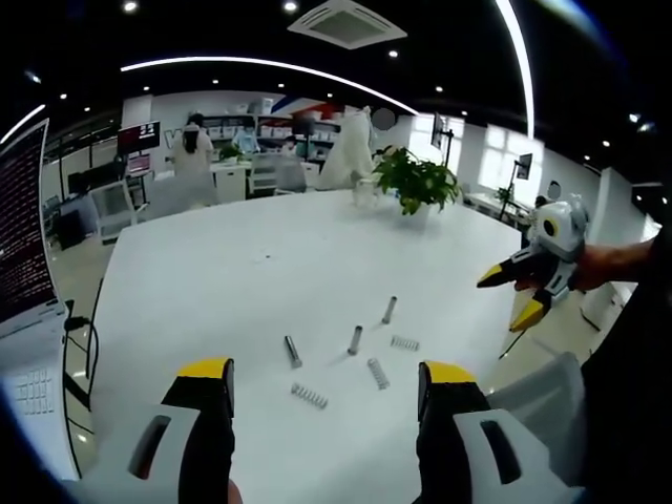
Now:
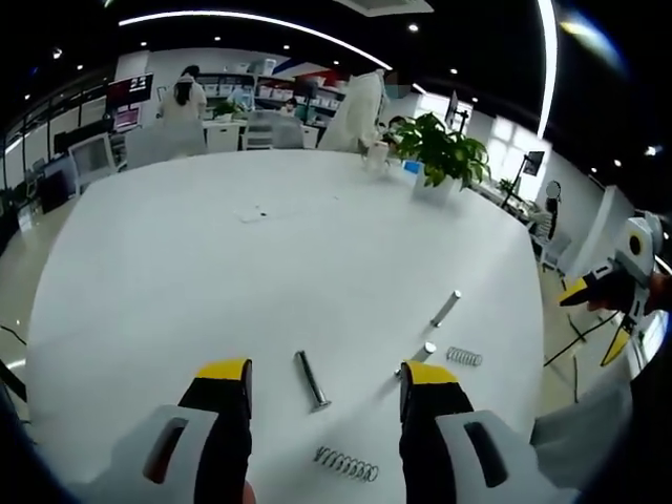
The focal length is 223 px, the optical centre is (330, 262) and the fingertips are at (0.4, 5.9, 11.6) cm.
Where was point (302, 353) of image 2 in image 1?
[288, 336]
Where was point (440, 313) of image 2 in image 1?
[387, 313]
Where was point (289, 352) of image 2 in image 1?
[280, 340]
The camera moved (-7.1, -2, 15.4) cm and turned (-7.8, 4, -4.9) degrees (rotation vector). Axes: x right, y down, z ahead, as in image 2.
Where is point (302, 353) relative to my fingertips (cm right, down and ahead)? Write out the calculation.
In image 1: (288, 336)
Lens distortion: small
Without the rotation = (288, 336) rotated by (7.8, -4, 4.9) degrees = (269, 300)
Shift in y = 300 - 353 = -53 px
Pixels from centre = 300 - 262 = 38 px
Depth = (focal length * move down - pixels from centre * move ahead) / shift = (223 * (-2) - 38 * 15.4) / (-53) = (-446 - 585.2) / (-53) = -1031.2 / (-53) = 19.5 cm
Right of the camera ~ -2.6 cm
Down from the camera ~ 8.5 cm
Offset = (right, down, depth) - fingertips = (-2.6, 8.5, 19.5) - (0.4, 5.9, 11.6) = (-3.0, 2.6, 7.9) cm
If I closed now, would that point be between the fingertips? no
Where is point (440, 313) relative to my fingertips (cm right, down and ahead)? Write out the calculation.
In image 1: (387, 313)
Lens distortion: too large to triangulate
Depth ~ 26.2 cm
Right of the camera ~ 14.4 cm
Down from the camera ~ 6.7 cm
Offset = (right, down, depth) - fingertips = (14.4, 6.7, 26.2) - (0.4, 5.9, 11.6) = (14.0, 0.8, 14.6) cm
If I closed now, would that point be between the fingertips? no
